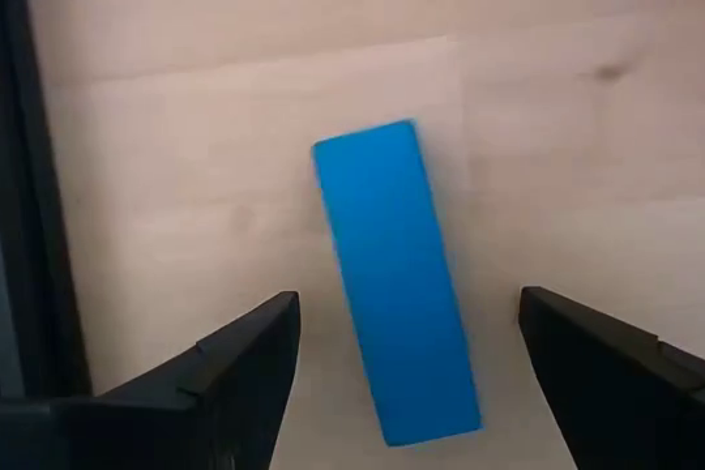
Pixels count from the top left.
The left-right offset of the blue block with respect to the end effector is three millimetres to the left.
The black frame rail sits one hundred two millimetres from the gripper's fingertips.
To line up on the blue block, the camera view shows the gripper should go up.
